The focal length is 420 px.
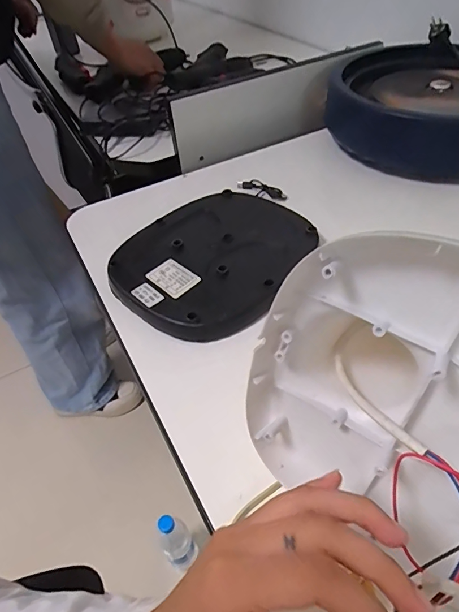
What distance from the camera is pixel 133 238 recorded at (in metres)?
0.474

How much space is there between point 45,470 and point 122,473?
240mm

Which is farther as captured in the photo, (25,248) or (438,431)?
(25,248)

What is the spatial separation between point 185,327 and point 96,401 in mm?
830

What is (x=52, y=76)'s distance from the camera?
915mm

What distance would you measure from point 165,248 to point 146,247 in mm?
26

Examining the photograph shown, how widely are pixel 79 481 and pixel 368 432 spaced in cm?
133.1

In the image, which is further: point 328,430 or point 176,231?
point 176,231

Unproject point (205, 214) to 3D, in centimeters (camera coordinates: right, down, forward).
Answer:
(-2.9, -10.9, 50.0)

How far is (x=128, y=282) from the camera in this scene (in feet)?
1.366

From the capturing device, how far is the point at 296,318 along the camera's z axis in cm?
25.7

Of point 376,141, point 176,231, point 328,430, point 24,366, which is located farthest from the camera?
point 24,366

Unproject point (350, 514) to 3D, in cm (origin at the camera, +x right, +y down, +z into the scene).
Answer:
(5.7, 9.8, 19.7)

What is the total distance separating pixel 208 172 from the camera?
61.9 centimetres

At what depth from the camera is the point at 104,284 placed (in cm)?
43.2

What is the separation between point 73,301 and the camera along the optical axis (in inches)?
35.94

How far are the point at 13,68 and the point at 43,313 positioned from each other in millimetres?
466

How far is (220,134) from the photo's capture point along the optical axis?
0.659m

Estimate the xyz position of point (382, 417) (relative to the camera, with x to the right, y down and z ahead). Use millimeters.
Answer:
(90, 65, 245)

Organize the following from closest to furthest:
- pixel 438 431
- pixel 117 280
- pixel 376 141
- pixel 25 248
1. pixel 438 431
2. pixel 117 280
3. pixel 376 141
4. pixel 25 248

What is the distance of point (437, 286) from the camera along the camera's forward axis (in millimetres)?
213

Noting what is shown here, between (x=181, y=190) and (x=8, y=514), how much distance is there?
1240mm

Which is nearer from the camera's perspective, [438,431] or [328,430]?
[438,431]
